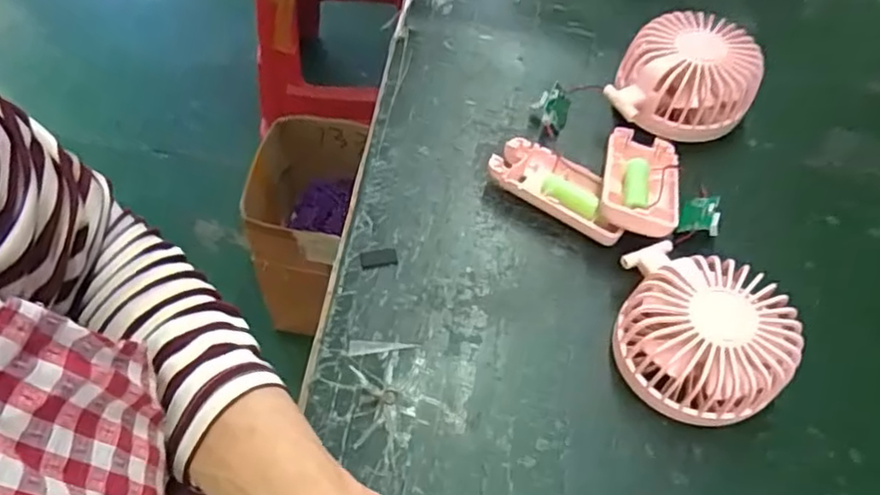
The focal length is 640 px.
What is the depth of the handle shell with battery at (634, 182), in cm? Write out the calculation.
Edge pixels: (628, 128), (628, 232)
Physical size ≈ 6.6 cm
Apparent size = 232 - 128 = 104 px
Depth = focal length * physical size / apparent size = 640 * 6.6 / 104 = 40.6 cm
